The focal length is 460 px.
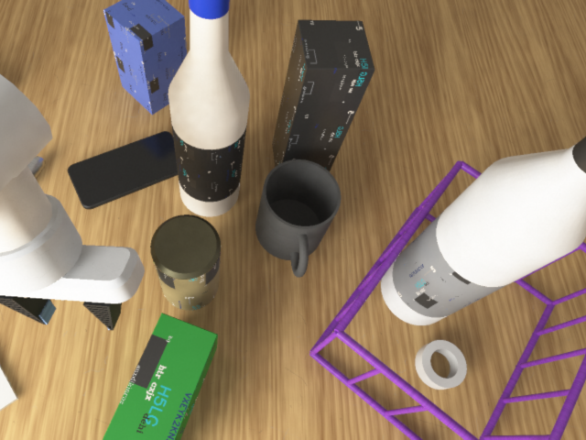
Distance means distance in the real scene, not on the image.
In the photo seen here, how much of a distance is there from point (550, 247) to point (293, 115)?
270mm

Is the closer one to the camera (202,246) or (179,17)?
(202,246)

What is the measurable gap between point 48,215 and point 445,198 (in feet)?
1.656

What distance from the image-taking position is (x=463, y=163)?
0.519 metres

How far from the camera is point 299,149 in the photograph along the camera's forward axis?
54.5 centimetres

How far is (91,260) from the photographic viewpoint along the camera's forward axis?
0.347m

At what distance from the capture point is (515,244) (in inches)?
13.87

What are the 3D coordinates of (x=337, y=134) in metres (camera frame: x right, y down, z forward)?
(0.050, -0.097, 0.526)

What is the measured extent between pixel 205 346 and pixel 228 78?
24.8cm

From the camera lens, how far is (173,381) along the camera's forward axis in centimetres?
41.6

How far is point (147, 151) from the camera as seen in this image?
59.2 cm

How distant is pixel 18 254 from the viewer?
30.2 cm

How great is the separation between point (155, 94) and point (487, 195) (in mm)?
434

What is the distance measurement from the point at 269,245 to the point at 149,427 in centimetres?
23.6

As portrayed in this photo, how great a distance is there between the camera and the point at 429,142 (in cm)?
68.4

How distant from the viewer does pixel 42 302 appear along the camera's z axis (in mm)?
405

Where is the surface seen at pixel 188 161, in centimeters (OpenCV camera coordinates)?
(-10.9, -6.0, 47.1)

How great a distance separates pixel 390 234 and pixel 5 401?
475mm

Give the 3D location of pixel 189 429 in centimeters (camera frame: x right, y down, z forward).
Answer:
(-10.7, 21.6, 46.9)
